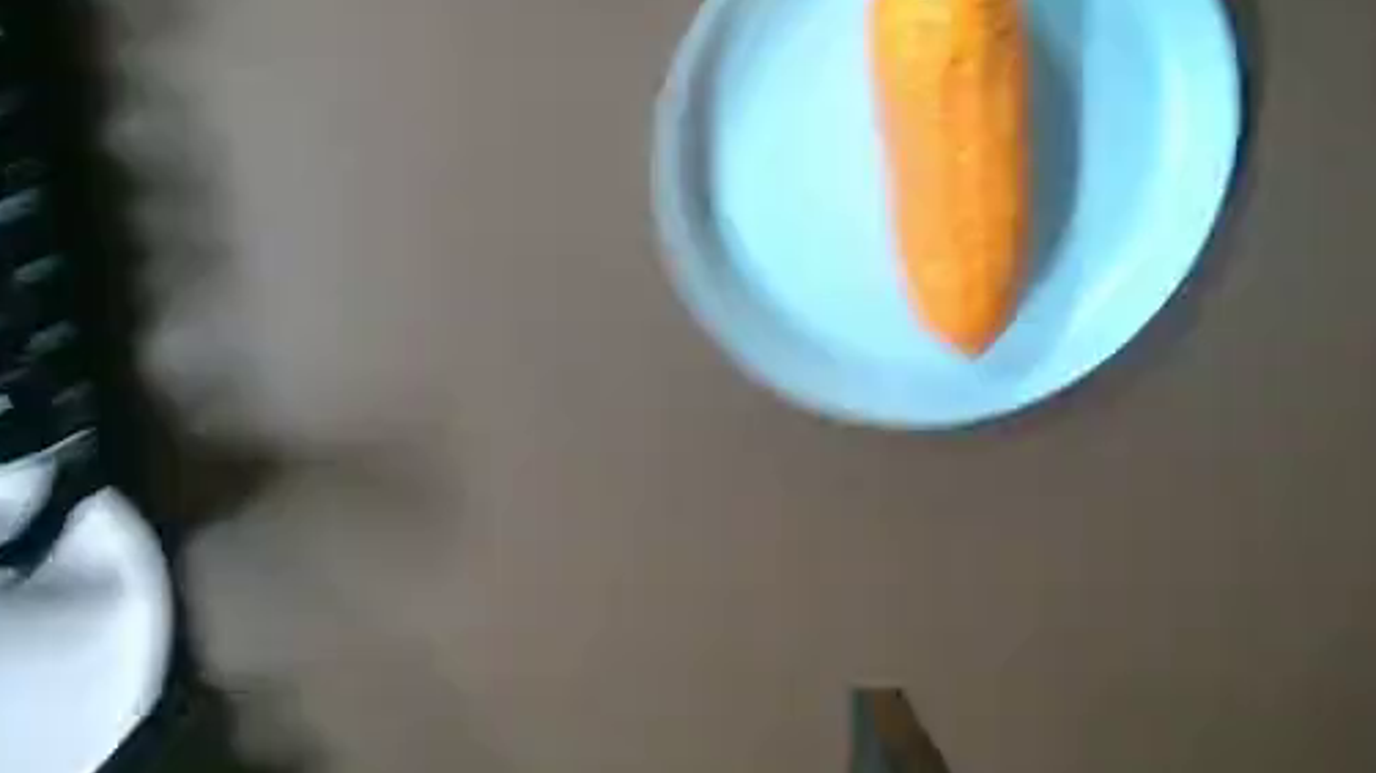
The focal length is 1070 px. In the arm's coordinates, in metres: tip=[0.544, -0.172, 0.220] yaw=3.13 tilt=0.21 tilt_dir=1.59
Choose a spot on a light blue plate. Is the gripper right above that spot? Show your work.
Light blue plate: at (774, 217)
Going straight down, the gripper lands at: (576, 273)
Offset right in the picture ≈ 0.068 m
Offset up in the picture ≈ 0.020 m
Picture right, in the arm's axes = (cos(yaw), sin(yaw)) = (cos(3.13), sin(3.13)) = (-1.000, 0.012)
Picture up, in the arm's axes = (-sin(yaw), cos(yaw)) = (-0.012, -1.000)
Move = offset right × picture right + offset up × picture up = 0.068 × (-1.000, 0.012) + 0.020 × (-0.012, -1.000) = (-0.068, -0.019) m
Target = tip + move = (0.544, -0.172) + (-0.068, -0.019) = (0.476, -0.191) m
Distance to move = √((-0.068)² + (-0.019)²) = 0.071 m
Lined up (within 0.02 m)? 0.071 ≥ 0.02, so no
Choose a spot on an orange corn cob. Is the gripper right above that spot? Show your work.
Orange corn cob: at (944, 20)
Going straight down, the gripper lands at: (576, 273)
Offset right in the picture ≈ 0.108 m
Offset up in the picture ≈ 0.086 m
Picture right, in the arm's axes = (cos(yaw), sin(yaw)) = (cos(3.13), sin(3.13)) = (-1.000, 0.012)
Picture up, in the arm's axes = (-sin(yaw), cos(yaw)) = (-0.012, -1.000)
Move = offset right × picture right + offset up × picture up = 0.108 × (-1.000, 0.012) + 0.086 × (-0.012, -1.000) = (-0.109, -0.085) m
Target = tip + move = (0.544, -0.172) + (-0.109, -0.085) = (0.435, -0.257) m
Distance to move = √((-0.109)² + (-0.085)²) = 0.138 m
Lined up (within 0.02 m)? 0.138 ≥ 0.02, so no
